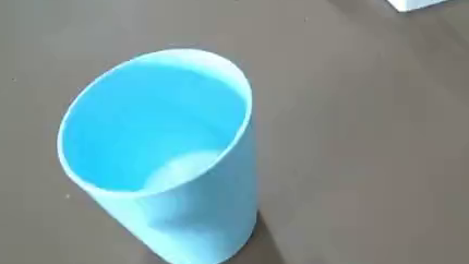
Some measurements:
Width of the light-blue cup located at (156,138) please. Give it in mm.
71 millimeters.

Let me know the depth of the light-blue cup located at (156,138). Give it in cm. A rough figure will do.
21 centimeters.

